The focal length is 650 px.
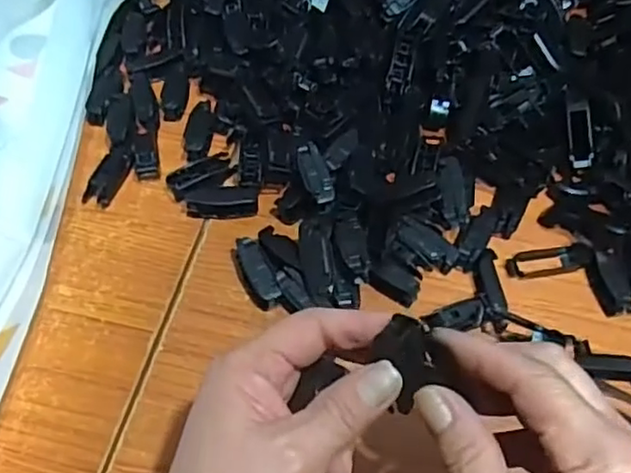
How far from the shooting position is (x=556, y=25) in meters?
0.524

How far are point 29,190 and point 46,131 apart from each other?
0.054 meters

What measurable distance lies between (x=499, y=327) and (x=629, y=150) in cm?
17.3

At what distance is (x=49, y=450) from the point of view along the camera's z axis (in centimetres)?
36.0

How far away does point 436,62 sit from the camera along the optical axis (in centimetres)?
47.5

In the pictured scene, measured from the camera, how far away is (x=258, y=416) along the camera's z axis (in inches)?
10.26

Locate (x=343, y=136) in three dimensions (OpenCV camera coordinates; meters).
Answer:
(0.020, -0.072, 0.466)

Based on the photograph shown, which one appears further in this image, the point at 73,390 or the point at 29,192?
the point at 29,192

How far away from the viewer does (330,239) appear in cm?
41.8

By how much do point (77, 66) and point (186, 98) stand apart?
0.275 feet

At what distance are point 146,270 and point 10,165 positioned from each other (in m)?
0.121

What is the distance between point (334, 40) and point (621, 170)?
229 mm

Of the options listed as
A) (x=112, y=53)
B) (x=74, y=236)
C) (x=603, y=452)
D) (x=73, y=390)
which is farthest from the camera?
(x=112, y=53)

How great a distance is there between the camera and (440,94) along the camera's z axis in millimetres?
480

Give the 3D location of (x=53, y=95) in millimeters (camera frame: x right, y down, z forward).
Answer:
(-195, -105, 484)

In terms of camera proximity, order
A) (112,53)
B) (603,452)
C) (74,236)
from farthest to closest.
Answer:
(112,53), (74,236), (603,452)

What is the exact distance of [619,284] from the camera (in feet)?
1.378

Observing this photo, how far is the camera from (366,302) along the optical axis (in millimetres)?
416

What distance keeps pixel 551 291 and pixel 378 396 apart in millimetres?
210

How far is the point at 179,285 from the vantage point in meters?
0.419

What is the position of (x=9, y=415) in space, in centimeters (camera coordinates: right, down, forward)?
(-17.3, 10.2, 36.7)

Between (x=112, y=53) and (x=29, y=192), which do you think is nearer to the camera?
(x=29, y=192)

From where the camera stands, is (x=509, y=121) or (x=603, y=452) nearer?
(x=603, y=452)
